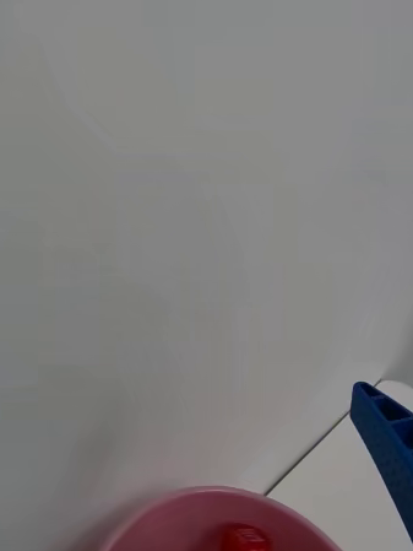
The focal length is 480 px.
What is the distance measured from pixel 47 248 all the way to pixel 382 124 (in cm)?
26.9

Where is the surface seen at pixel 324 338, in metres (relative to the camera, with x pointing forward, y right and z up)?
(0.437, 0.104, -0.055)

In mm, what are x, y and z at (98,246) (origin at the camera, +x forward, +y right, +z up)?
(198, -45, 12)

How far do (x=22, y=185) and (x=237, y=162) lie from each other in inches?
4.60

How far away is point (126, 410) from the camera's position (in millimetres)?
257

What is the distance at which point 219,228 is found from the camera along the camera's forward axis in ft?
0.84

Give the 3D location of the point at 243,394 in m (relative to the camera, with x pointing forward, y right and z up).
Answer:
(0.357, 0.026, -0.087)

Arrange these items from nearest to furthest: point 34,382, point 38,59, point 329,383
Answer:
point 38,59 < point 34,382 < point 329,383

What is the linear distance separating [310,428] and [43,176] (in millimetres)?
496

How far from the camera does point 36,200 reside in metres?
0.17

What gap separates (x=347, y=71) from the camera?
0.946ft

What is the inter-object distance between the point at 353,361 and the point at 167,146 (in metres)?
0.41

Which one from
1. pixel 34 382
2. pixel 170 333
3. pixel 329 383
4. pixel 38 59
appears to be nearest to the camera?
pixel 38 59

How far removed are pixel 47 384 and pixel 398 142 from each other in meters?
0.32

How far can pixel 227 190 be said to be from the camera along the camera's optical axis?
0.810 feet

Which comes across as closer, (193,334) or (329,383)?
(193,334)

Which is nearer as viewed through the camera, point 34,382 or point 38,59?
point 38,59

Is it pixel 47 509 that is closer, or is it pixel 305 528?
pixel 47 509

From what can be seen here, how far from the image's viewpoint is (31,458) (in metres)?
0.22

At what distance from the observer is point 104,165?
0.18 metres

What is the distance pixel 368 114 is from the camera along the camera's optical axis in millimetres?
326

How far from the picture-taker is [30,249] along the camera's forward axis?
174 mm

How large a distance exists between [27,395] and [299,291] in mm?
212
